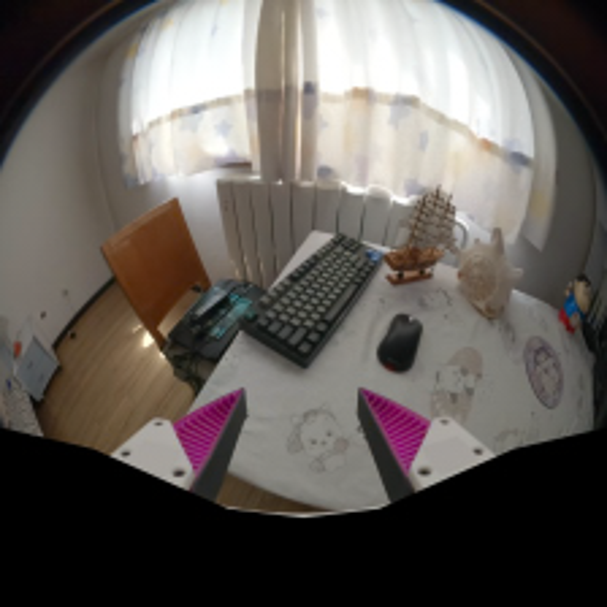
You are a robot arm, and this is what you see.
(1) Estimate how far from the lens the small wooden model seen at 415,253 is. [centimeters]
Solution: ~46.2 cm
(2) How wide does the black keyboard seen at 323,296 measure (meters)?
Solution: ~0.134 m
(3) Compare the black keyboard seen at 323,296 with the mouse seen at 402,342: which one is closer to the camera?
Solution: the mouse
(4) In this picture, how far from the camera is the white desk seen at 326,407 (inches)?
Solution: ~12.3 in
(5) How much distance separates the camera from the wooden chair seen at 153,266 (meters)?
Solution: ~0.650 m
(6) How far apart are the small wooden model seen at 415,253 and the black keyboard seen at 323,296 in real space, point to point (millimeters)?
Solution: ~229 mm
